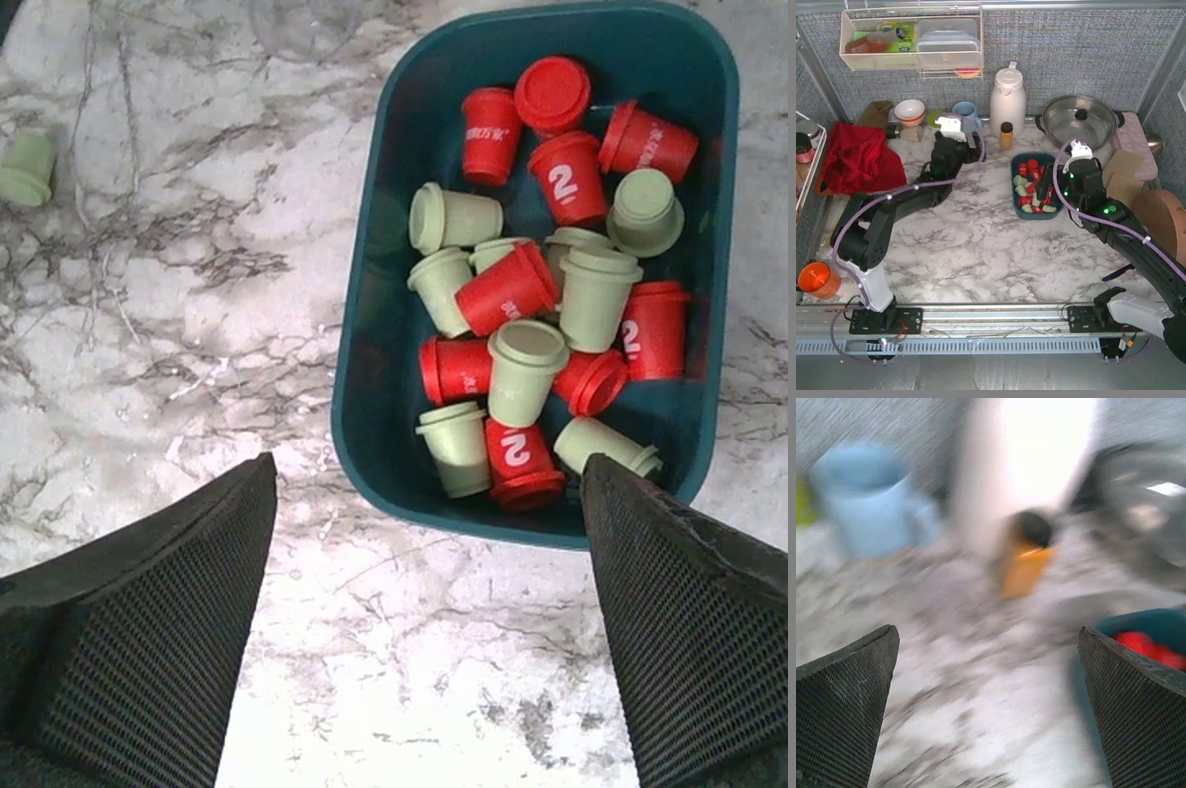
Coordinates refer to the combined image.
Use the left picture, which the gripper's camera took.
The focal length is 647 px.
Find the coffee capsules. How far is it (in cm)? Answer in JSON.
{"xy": [526, 370], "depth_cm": 28.1}
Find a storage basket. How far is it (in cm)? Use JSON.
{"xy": [386, 411], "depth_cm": 33.4}
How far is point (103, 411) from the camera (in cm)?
41.6
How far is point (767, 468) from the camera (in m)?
0.300
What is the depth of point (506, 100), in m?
0.330
